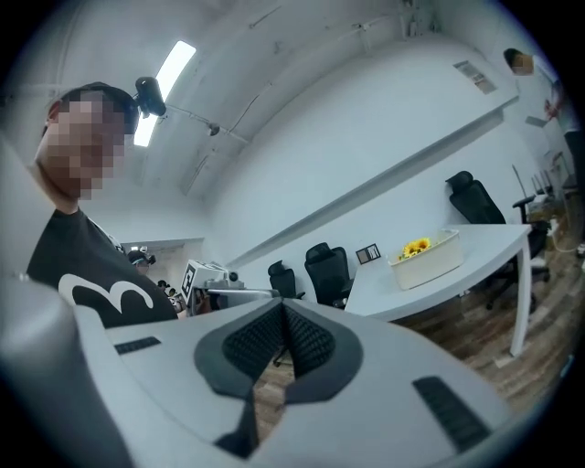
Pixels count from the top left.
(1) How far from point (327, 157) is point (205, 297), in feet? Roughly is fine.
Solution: approx. 5ft
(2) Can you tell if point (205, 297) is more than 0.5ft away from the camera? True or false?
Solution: true
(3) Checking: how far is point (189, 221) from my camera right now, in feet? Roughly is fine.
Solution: approx. 7ft
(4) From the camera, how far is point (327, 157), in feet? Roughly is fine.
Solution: approx. 4ft
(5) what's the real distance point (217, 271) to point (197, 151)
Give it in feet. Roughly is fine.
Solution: approx. 8ft
